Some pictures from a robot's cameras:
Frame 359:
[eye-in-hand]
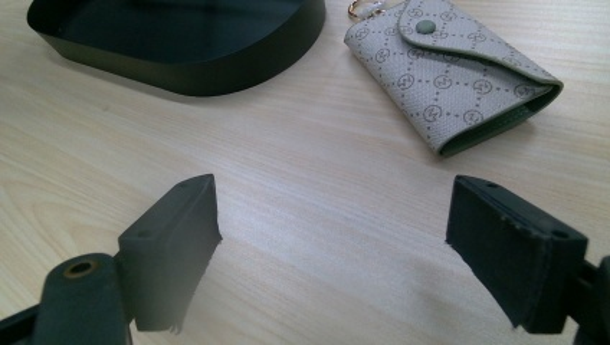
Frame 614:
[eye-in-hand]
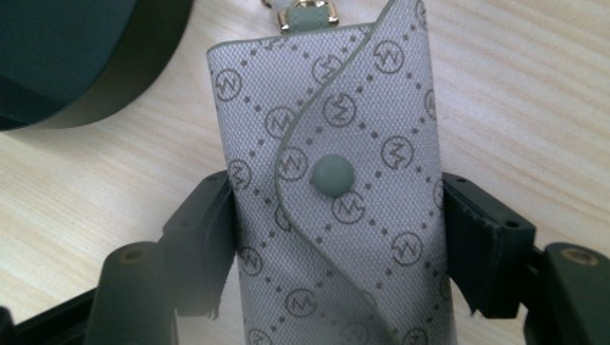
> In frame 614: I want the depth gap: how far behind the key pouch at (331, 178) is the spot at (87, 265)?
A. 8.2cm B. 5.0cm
A
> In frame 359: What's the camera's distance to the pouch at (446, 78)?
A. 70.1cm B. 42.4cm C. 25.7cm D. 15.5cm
D
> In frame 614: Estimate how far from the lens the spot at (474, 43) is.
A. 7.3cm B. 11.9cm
B
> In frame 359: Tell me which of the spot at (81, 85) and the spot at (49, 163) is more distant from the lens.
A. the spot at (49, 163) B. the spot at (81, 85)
B
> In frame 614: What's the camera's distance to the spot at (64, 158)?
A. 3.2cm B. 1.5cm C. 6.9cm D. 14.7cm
D
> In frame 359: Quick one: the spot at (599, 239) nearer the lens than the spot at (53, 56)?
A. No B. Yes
B
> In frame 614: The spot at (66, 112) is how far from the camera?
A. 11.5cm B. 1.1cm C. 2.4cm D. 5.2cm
A
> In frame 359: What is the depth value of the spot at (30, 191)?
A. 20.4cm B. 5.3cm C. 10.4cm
A
